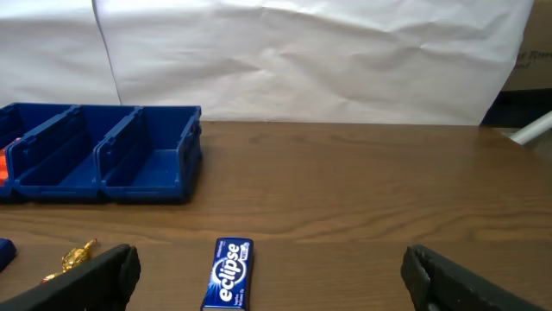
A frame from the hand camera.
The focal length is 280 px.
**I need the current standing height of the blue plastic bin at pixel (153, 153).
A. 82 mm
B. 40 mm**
A. 82 mm

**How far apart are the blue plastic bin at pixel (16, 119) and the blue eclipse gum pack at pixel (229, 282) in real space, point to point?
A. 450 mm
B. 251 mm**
A. 450 mm

